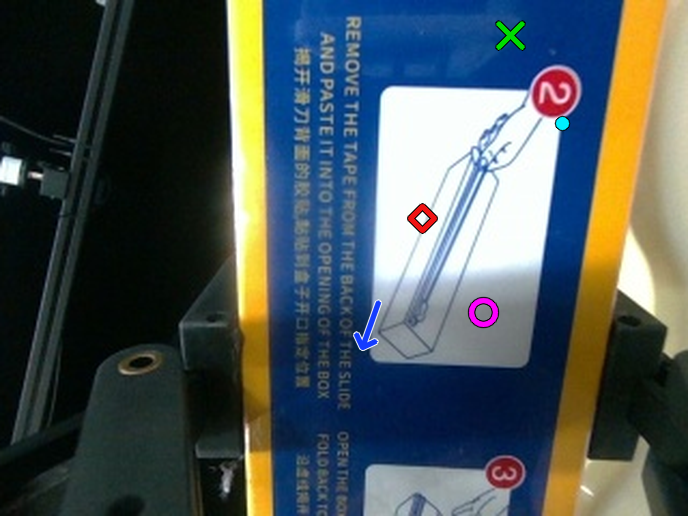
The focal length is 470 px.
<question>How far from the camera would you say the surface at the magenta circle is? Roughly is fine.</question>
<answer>approximately 3 inches</answer>
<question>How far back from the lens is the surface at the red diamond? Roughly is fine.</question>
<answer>approximately 3 inches</answer>
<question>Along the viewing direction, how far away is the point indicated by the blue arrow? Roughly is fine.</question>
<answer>approximately 3 inches</answer>
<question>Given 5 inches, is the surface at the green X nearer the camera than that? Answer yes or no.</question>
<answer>yes</answer>
